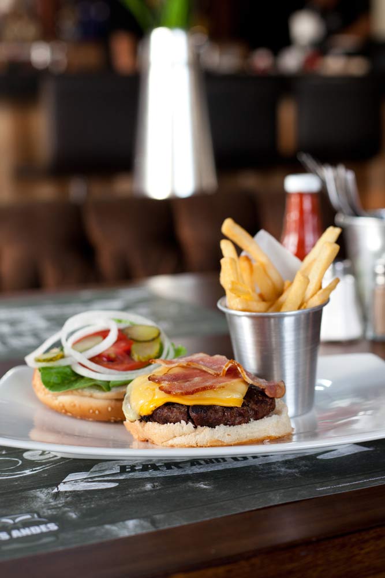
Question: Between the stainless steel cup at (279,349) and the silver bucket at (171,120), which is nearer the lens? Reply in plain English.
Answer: Comparing the silver bucket at (171,120) and the stainless steel cup at (279,349), the smaller distance from the camera belongs to the stainless steel cup.

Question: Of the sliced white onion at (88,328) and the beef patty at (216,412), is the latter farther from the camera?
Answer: no

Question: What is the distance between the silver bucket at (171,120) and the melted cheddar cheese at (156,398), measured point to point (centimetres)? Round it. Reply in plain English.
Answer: The Euclidean distance from the silver bucket at (171,120) to the melted cheddar cheese at (156,398) measures 151 centimetres.

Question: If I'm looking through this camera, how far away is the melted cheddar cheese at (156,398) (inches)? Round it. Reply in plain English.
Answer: The camera sees the melted cheddar cheese at (156,398) at a depth of 29 inches.

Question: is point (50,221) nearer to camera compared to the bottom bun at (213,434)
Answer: no

